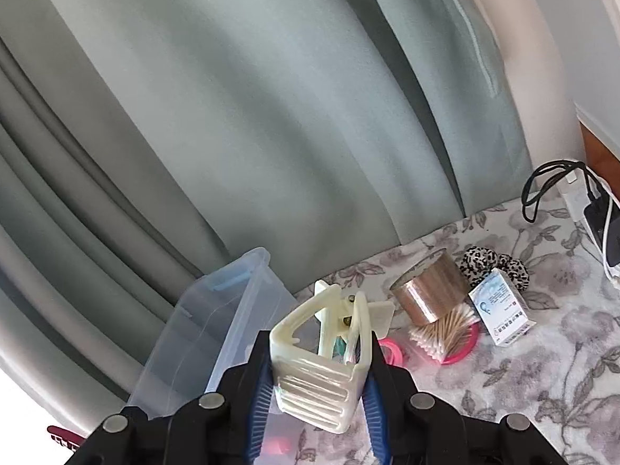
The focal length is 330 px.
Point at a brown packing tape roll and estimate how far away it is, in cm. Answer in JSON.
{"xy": [433, 286], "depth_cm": 33.4}
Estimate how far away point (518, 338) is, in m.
0.28
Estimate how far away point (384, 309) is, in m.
0.14
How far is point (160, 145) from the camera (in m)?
0.40
